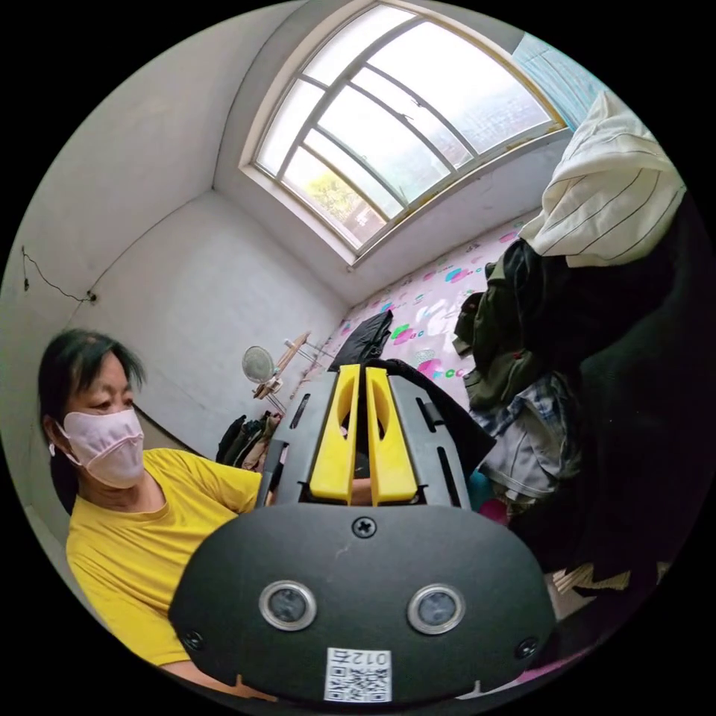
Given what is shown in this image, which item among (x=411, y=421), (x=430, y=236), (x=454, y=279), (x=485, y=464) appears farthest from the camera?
(x=430, y=236)

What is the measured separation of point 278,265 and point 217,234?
92.8cm

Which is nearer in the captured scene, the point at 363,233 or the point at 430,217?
the point at 430,217

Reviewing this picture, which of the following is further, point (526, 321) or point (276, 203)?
point (276, 203)

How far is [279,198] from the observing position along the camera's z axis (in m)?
1.918

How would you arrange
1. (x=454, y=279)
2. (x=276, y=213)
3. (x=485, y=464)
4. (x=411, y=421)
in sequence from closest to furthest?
1. (x=411, y=421)
2. (x=485, y=464)
3. (x=454, y=279)
4. (x=276, y=213)

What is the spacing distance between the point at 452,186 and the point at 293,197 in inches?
72.26

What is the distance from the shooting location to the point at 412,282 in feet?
6.127

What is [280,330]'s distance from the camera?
237.2 centimetres

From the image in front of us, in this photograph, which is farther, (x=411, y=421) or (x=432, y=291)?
(x=432, y=291)

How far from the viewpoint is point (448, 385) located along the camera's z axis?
31.18 inches

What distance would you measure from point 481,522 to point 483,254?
167.2 cm

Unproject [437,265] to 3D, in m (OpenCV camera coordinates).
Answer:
(0.699, -0.896, 1.686)

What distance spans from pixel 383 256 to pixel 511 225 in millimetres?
1286

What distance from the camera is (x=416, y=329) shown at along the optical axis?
4.153ft

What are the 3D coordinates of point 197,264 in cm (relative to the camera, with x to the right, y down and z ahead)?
(-186.5, -115.7, 181.9)

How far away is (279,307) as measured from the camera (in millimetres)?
2386

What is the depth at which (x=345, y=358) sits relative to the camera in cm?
148.4

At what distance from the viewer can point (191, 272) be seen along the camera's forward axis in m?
1.777

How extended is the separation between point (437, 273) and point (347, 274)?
4.109 ft

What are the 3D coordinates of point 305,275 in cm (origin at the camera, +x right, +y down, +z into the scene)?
(-72.8, -120.6, 262.7)

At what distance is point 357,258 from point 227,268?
1587 millimetres

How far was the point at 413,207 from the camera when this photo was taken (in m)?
1.647
